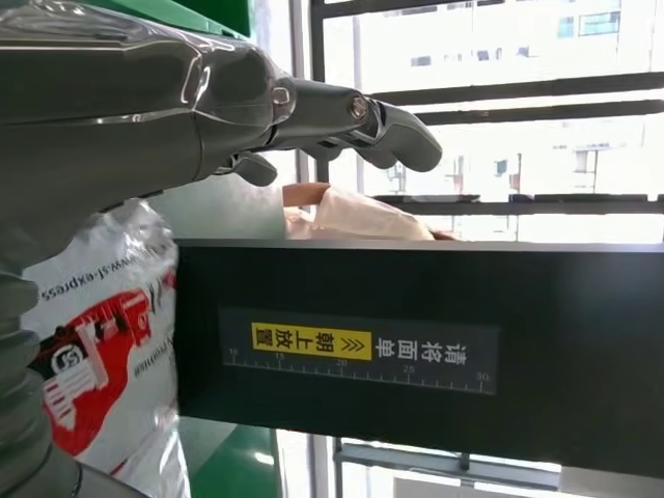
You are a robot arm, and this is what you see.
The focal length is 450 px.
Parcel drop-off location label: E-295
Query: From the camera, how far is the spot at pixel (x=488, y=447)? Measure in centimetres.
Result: Estimated at 29.1 centimetres.
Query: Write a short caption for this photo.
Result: Robotic hand above a black panel
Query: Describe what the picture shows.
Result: A grey robotic hand reaches in from the left near a black panel with a ruler scale and a yellow label, with a red and white plastic package beside it and barred windows behind.
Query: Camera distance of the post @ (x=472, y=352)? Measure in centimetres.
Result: Its depth is about 28.3 centimetres.
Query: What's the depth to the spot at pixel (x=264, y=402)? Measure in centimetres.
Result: It's 33.7 centimetres away.
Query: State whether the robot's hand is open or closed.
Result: The hand is open, with its fingers extended and not gripping anything.
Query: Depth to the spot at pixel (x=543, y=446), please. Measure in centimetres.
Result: Approximately 27.9 centimetres.
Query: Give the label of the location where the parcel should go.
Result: The parcel should go to E-295.
